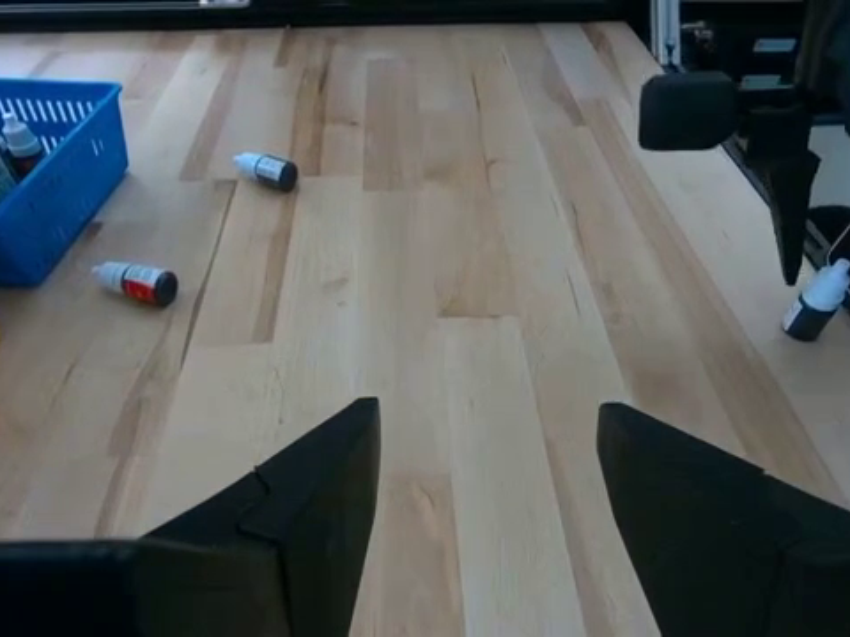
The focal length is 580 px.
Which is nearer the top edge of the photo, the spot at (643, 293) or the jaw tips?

The spot at (643, 293) is closer to the top edge than the jaw tips.

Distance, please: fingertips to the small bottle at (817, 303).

Something like 0.255 metres.

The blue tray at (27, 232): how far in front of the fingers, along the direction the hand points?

Around 0.208 metres to go.

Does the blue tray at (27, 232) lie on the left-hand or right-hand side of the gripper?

Should be left.

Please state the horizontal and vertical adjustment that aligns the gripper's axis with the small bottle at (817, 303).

Shift 0.180 metres right and 0.033 metres down.

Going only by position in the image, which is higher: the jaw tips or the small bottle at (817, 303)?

In the image, the small bottle at (817, 303) appears higher than the jaw tips.

